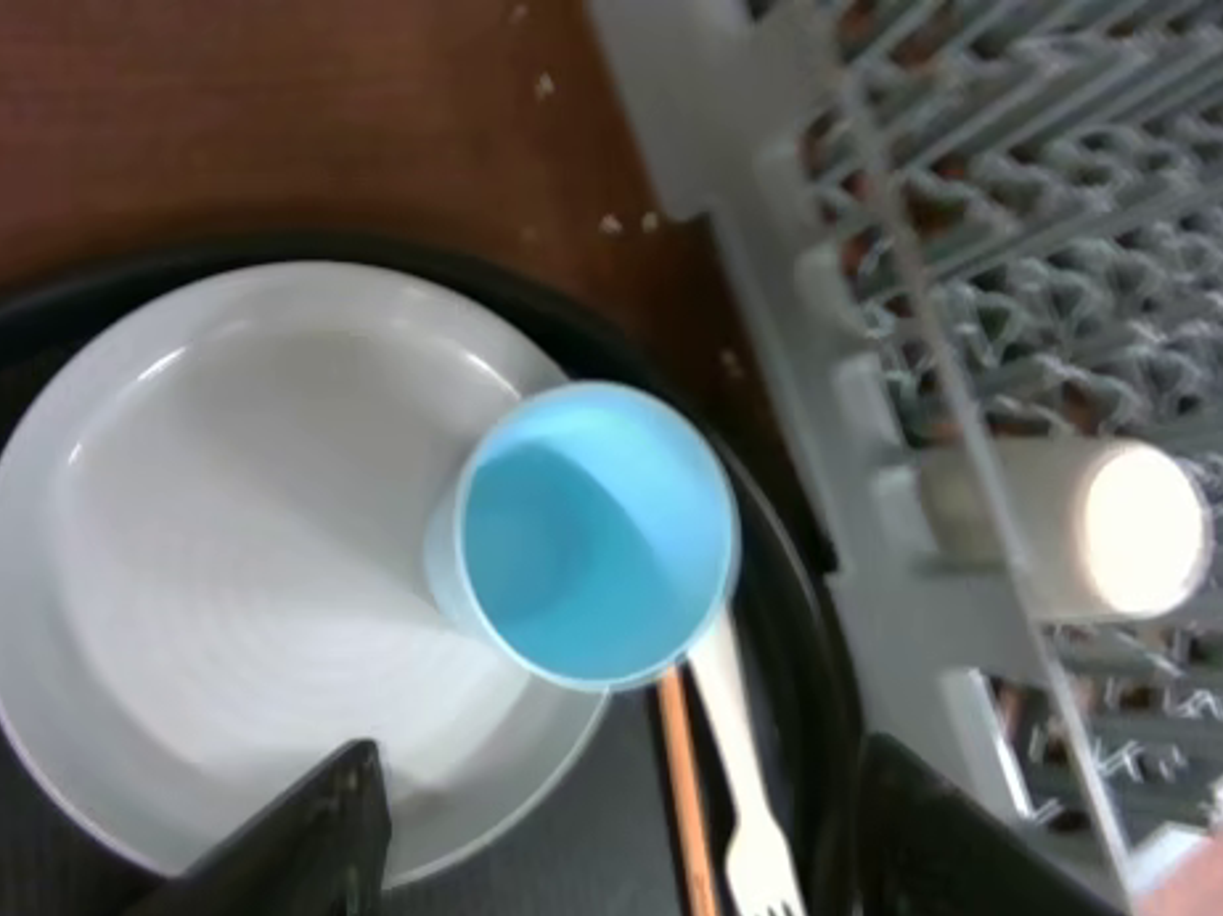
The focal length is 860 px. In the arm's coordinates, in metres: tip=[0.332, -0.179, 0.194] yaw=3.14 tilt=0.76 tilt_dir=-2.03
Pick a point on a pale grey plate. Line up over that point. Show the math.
Pale grey plate: pixel (178, 583)
Going straight down, the gripper lands at: (385, 703)
Error right in the image ≈ -0.063 m
Error up in the image ≈ 0.035 m
Image right, in the arm's axes = (cos(yaw), sin(yaw)) = (cos(3.14), sin(3.14)) = (-1.000, 0.002)
Image up, in the arm's axes = (-sin(yaw), cos(yaw)) = (-0.002, -1.000)
Move = error right × image right + error up × image up = -0.063 × (-1.000, 0.002) + 0.035 × (-0.002, -1.000) = (0.063, -0.035) m
Target = tip + move = (0.332, -0.179) + (0.063, -0.035) = (0.395, -0.214) m
Length of the move = √(0.063² + (-0.035)²) = 0.072 m
Lined up already (within 0.02 m)? 0.072 ≥ 0.02, so no
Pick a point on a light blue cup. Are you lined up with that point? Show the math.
Light blue cup: pixel (586, 533)
Going straight down, the gripper lands at: (385, 703)
Error right in the image ≈ 0.061 m
Error up in the image ≈ 0.056 m
Image right, in the arm's axes = (cos(yaw), sin(yaw)) = (cos(3.14), sin(3.14)) = (-1.000, 0.002)
Image up, in the arm's axes = (-sin(yaw), cos(yaw)) = (-0.002, -1.000)
Move = error right × image right + error up × image up = 0.061 × (-1.000, 0.002) + 0.056 × (-0.002, -1.000) = (-0.061, -0.056) m
Target = tip + move = (0.332, -0.179) + (-0.061, -0.056) = (0.271, -0.235) m
Length of the move = √((-0.061)² + (-0.056)²) = 0.083 m
Lined up (within 0.02 m)? 0.083 ≥ 0.02, so no
